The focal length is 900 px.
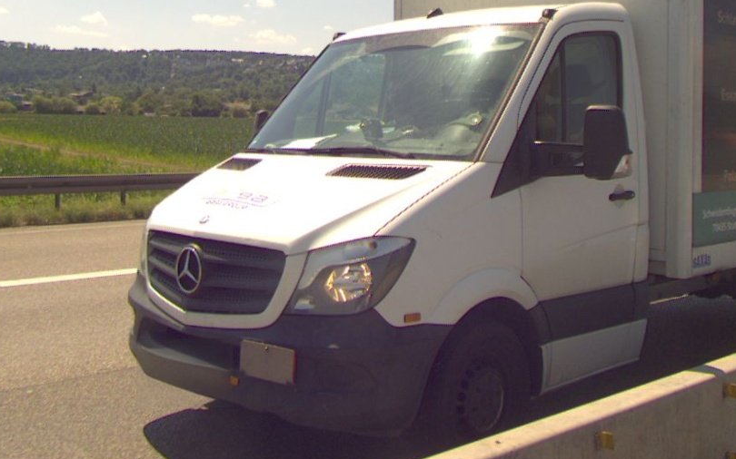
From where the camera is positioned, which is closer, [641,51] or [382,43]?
[641,51]

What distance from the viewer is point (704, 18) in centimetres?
528

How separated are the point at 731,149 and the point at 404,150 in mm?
2123

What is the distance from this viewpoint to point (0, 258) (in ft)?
34.3

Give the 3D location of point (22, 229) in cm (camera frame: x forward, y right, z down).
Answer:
(1350, -531, 1)

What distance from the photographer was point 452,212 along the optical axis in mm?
4098

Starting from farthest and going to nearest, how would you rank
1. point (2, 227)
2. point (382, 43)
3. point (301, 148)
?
point (2, 227), point (382, 43), point (301, 148)

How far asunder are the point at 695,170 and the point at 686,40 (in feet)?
2.41

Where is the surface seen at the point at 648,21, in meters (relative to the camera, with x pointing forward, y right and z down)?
(5.21, 1.59, -1.15)

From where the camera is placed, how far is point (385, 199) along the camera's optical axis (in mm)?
4260

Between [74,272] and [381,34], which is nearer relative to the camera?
[381,34]

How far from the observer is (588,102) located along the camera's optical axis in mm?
5249

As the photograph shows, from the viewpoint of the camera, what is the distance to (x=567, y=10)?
496 cm

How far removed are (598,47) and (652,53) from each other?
17.2 inches

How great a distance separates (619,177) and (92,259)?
734 centimetres

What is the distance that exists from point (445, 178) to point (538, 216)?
50 cm

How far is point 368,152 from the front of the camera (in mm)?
4867

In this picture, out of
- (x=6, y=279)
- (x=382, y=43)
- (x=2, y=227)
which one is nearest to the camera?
(x=382, y=43)

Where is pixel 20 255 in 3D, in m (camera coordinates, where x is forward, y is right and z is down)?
(10.82, -4.26, 0.32)

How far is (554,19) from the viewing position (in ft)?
16.1

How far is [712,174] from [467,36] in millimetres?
1604

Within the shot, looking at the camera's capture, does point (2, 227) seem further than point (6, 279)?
Yes

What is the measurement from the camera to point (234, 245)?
192 inches
